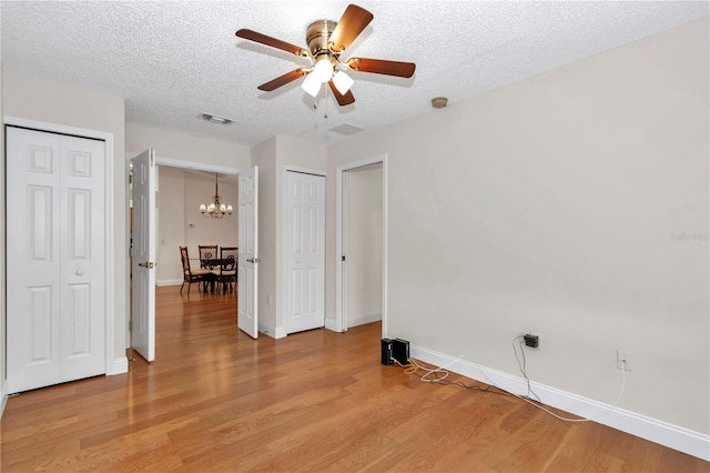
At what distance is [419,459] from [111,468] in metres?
1.72

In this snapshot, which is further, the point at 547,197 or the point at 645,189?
the point at 547,197

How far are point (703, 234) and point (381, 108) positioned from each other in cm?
260

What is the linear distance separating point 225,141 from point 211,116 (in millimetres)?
979

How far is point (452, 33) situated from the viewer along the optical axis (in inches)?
84.8

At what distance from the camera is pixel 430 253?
3.48 m

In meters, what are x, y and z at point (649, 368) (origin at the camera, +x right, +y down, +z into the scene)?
(1.89, 0.85, 2.21)

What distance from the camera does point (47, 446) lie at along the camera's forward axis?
2.07 m

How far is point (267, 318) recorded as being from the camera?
4.50 m

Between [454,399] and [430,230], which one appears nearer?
[454,399]

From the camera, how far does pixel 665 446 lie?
2109mm

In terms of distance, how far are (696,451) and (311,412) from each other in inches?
93.8

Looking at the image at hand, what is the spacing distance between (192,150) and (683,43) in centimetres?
462

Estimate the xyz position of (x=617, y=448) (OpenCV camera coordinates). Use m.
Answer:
(1.61, 1.30, 2.11)

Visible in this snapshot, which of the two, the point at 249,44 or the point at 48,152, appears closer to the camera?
the point at 249,44

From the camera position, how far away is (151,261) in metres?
3.39

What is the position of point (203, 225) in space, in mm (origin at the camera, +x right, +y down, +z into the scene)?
(-4180, -291, 9484)

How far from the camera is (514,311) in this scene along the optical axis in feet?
9.36

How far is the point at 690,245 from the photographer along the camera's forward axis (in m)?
2.08

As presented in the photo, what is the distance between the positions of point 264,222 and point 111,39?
2626mm

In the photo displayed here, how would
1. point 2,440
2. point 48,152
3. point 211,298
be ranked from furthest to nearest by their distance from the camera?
point 211,298 → point 48,152 → point 2,440

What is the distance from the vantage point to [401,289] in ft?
12.4

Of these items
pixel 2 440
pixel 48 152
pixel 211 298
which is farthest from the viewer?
pixel 211 298
